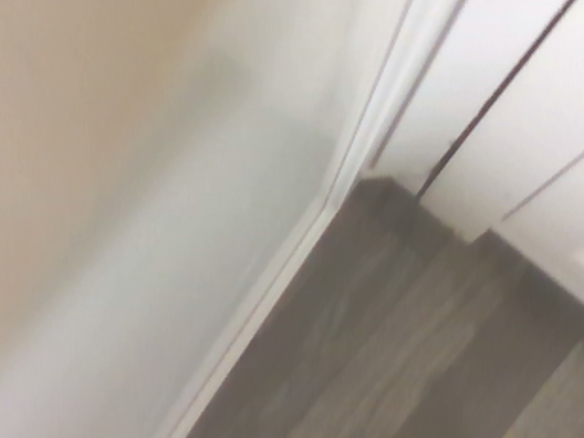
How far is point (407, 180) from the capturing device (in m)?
0.929

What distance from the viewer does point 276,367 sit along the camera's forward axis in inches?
36.58

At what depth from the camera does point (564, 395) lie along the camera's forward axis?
93.8cm

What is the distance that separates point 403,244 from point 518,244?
4.18 inches

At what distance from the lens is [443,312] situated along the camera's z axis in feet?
3.090

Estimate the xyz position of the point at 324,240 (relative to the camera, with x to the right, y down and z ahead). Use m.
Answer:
(0.026, 0.018, 0.944)

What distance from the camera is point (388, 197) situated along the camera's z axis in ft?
3.122

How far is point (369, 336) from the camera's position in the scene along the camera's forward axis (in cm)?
93.6

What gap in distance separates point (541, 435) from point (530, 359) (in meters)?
0.060

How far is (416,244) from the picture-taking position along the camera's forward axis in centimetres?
94.8

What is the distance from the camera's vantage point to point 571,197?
728 mm

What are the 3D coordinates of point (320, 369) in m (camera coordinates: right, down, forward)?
(0.023, 0.122, 0.931)

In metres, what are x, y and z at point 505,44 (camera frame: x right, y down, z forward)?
(0.109, -0.090, 0.593)

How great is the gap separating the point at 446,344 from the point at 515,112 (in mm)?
316

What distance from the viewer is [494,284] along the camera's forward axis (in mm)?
947
